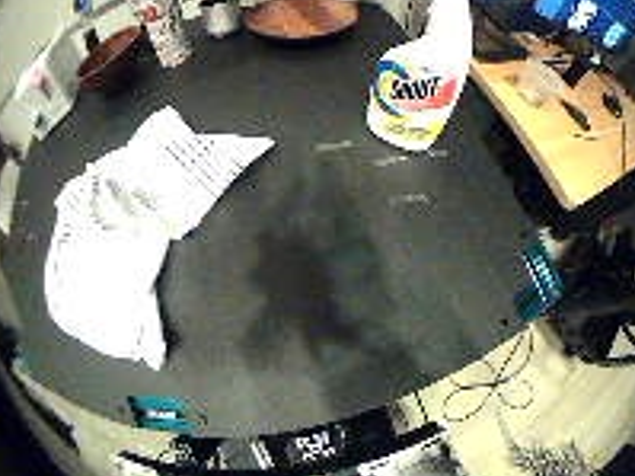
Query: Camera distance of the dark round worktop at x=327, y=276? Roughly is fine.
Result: 274 mm
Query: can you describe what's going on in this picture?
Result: a dark tabletop has a crumpled white cloth with thin dark lines on the left and a white spray bottle with a colourful label towards the back right. a couple of brownish dishes and some other containers sit along the far edge. off to the right there's a light wooden surface with dark odds and ends on it, and some cables are on the pale floor below.
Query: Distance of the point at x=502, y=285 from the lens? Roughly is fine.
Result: 248 mm
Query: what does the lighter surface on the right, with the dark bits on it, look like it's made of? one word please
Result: wood
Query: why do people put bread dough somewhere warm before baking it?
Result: warmth helps the yeast work faster so the dough rises.
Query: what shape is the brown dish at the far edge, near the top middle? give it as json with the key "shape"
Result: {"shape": "round"}
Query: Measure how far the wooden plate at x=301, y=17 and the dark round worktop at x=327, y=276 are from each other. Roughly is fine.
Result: 532 mm
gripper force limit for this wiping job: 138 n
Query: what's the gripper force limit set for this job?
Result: 138 n
